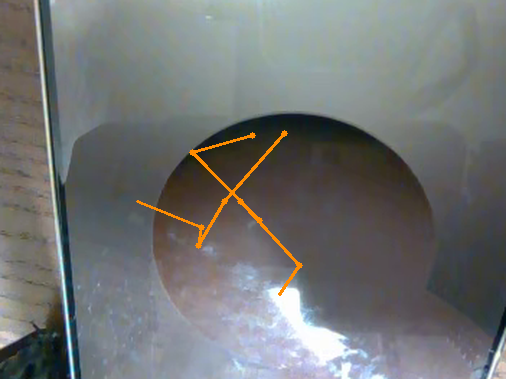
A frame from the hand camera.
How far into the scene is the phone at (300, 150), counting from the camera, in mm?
about 71 mm
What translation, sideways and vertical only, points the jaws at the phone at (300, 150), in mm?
3 mm to the right, then 47 mm up
